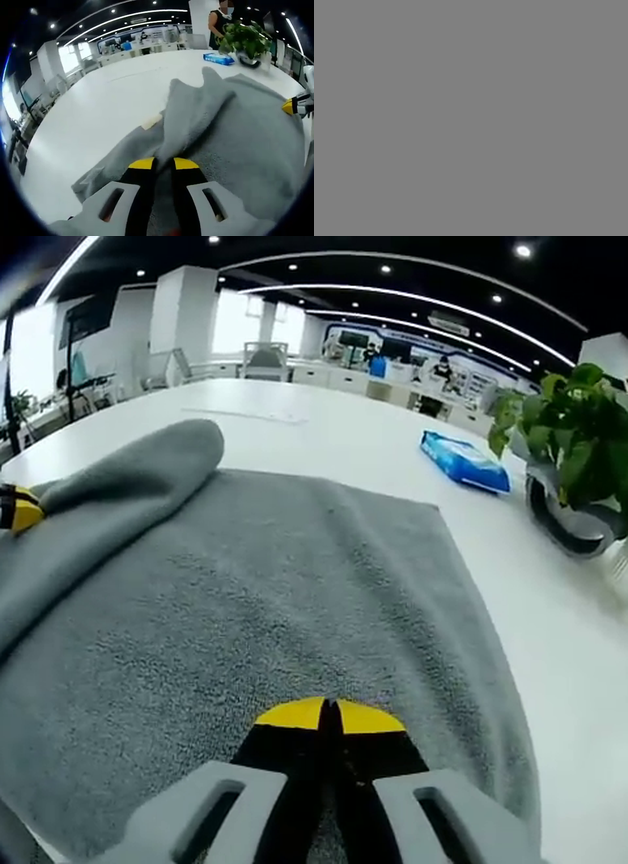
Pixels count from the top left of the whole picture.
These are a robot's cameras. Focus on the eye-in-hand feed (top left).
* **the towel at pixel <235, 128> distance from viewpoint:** 0.135 m
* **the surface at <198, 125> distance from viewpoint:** 0.134 m
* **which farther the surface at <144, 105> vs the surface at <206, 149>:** The surface at <144, 105>
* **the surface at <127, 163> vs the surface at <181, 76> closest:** The surface at <127, 163>
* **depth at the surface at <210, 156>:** 0.112 m
